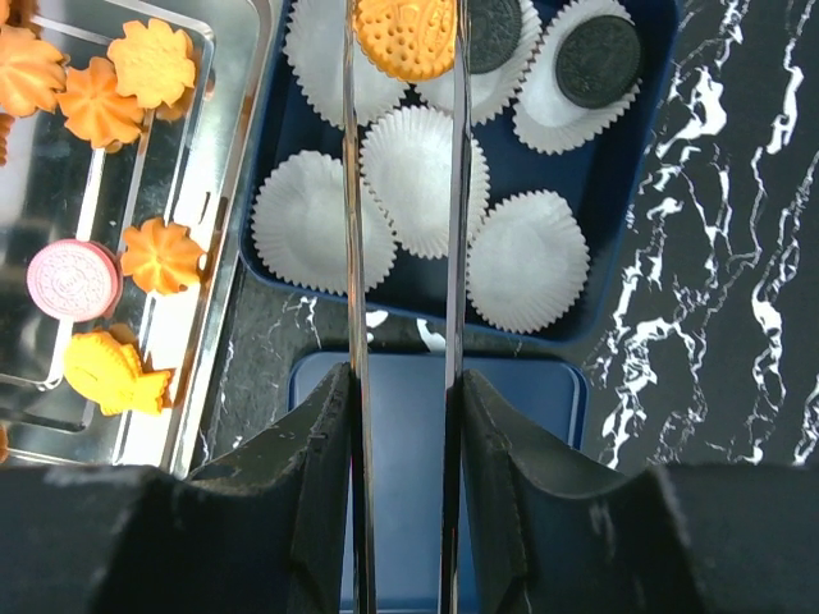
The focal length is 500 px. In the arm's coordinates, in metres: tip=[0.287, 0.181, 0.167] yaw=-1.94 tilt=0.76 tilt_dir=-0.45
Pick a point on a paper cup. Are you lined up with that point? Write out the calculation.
Paper cup: pixel (527, 259)
Going straight down, the gripper lands at: (391, 314)
Offset right in the picture ≈ 0.081 m
Offset up in the picture ≈ 0.034 m
Picture right, in the arm's axes = (cos(yaw), sin(yaw)) = (cos(-1.94), sin(-1.94)) = (-0.361, -0.933)
Picture up, in the arm's axes = (-sin(yaw), cos(yaw)) = (0.933, -0.361)
Move = offset right * picture right + offset up * picture up = 0.081 * (-0.361, -0.933) + 0.034 * (0.933, -0.361) = (0.002, -0.088) m
Goal = tip + move = (0.287, 0.181) + (0.002, -0.088) = (0.289, 0.093) m
Distance to move = sqrt(0.002^2 + (-0.088)^2) = 0.088 m
Lined up (within 0.02 m)? 0.088 >= 0.02, so no
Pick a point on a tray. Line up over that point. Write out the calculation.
Tray: pixel (593, 175)
Going straight down, the gripper lands at: (391, 314)
Offset right in the picture ≈ 0.120 m
Offset up in the picture ≈ 0.082 m
Picture right, in the arm's axes = (cos(yaw), sin(yaw)) = (cos(-1.94), sin(-1.94)) = (-0.361, -0.933)
Picture up, in the arm's axes = (-sin(yaw), cos(yaw)) = (0.933, -0.361)
Move = offset right * picture right + offset up * picture up = 0.120 * (-0.361, -0.933) + 0.082 * (0.933, -0.361) = (0.033, -0.142) m
Goal = tip + move = (0.287, 0.181) + (0.033, -0.142) = (0.320, 0.039) m
Distance to move = sqrt(0.033^2 + (-0.142)^2) = 0.146 m
Lined up before moving (within 0.02 m)? 0.146 >= 0.02, so no
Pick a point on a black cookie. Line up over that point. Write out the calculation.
Black cookie: pixel (598, 64)
Going straight down, the gripper lands at: (391, 314)
Offset right in the picture ≈ 0.111 m
Offset up in the picture ≈ 0.137 m
Picture right, in the arm's axes = (cos(yaw), sin(yaw)) = (cos(-1.94), sin(-1.94)) = (-0.361, -0.933)
Picture up, in the arm's axes = (-sin(yaw), cos(yaw)) = (0.933, -0.361)
Move = offset right * picture right + offset up * picture up = 0.111 * (-0.361, -0.933) + 0.137 * (0.933, -0.361) = (0.088, -0.153) m
Goal = tip + move = (0.287, 0.181) + (0.088, -0.153) = (0.375, 0.028) m
Distance to move = sqrt(0.088^2 + (-0.153)^2) = 0.177 m
Lined up before moving (within 0.02 m)? 0.177 >= 0.02, so no
